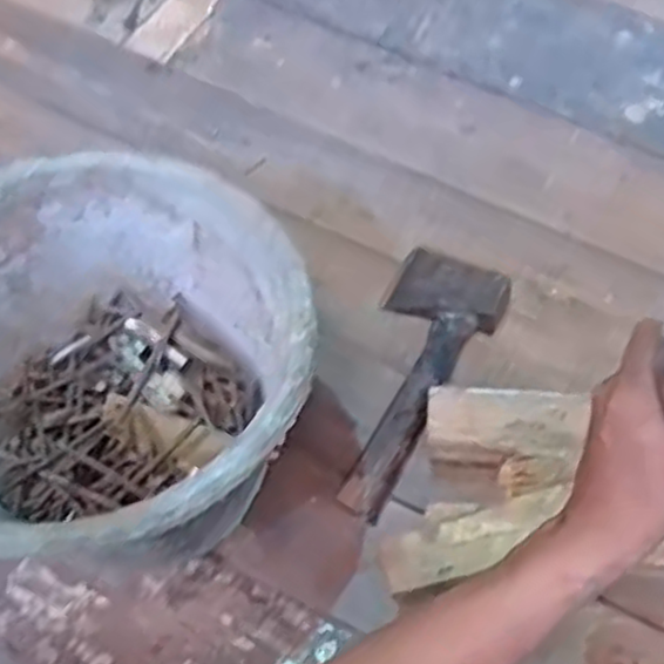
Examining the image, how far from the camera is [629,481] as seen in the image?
0.427 metres

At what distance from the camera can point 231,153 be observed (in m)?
0.895

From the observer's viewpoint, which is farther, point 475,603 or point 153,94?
point 153,94

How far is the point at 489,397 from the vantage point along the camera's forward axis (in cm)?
68.0

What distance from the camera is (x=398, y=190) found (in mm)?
860

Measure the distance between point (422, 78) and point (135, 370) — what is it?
18.44 inches

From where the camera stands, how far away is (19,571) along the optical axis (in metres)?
0.672

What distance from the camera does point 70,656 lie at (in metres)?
0.642

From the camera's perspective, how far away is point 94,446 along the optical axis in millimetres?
639

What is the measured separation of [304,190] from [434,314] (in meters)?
0.192

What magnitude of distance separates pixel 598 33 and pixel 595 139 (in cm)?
16.4

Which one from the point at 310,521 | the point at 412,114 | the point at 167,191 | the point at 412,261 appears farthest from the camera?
the point at 412,114

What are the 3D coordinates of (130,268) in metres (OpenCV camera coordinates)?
(-0.153, -0.049, 0.690)

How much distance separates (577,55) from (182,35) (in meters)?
0.434

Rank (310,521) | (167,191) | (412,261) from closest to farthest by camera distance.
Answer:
(167,191) → (310,521) → (412,261)

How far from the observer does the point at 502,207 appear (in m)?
0.841

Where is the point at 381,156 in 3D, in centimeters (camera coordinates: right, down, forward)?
(5.3, -17.8, 88.2)

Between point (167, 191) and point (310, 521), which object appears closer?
point (167, 191)

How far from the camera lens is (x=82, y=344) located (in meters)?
0.699

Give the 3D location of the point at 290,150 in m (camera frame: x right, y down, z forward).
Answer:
(-0.040, -0.185, 0.898)

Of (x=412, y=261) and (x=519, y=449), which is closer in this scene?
(x=519, y=449)

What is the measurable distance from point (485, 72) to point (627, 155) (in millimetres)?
183

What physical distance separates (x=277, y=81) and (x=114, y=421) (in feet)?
1.502
